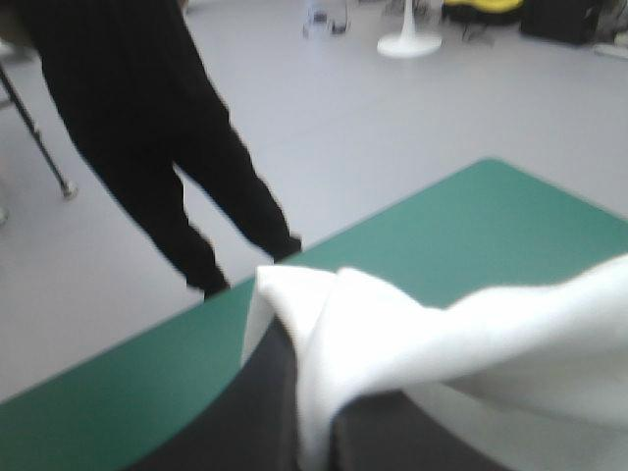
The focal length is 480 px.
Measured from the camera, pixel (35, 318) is 1.96 m away.
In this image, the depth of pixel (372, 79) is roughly 3.16 m.
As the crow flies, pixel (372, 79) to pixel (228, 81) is 1.00 m.
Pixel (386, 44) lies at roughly 3.56 m from the camera.
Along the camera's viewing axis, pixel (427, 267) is 0.75 m out.
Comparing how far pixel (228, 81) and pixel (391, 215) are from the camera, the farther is pixel (228, 81).
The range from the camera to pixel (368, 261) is 0.78 m.
